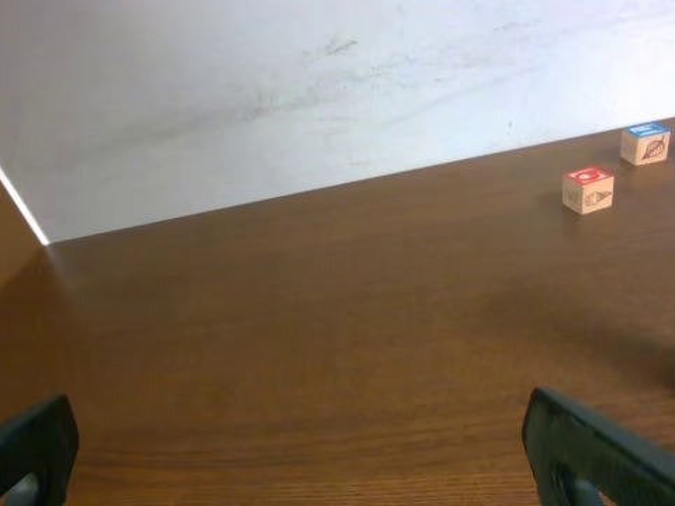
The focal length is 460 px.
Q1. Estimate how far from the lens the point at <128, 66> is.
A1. 57 centimetres

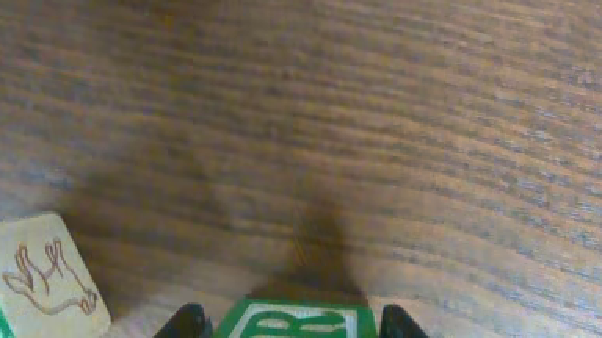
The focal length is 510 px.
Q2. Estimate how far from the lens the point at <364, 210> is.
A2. 11 centimetres

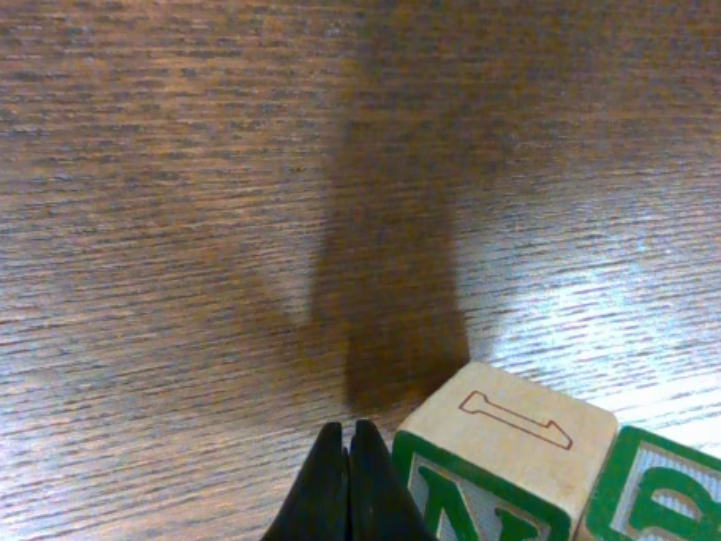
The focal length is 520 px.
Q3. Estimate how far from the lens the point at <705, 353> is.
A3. 13 centimetres

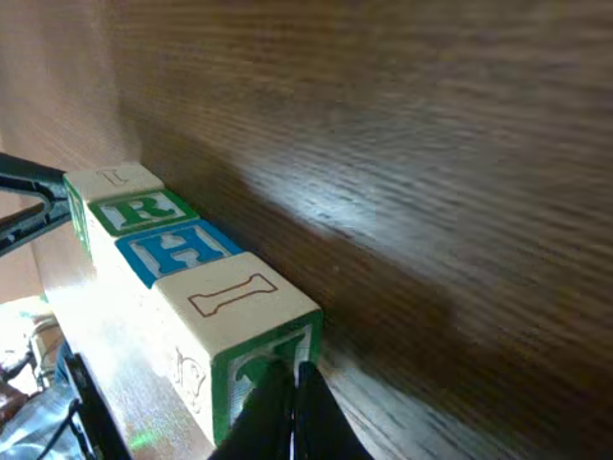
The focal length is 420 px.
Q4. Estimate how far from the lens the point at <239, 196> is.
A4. 12 centimetres

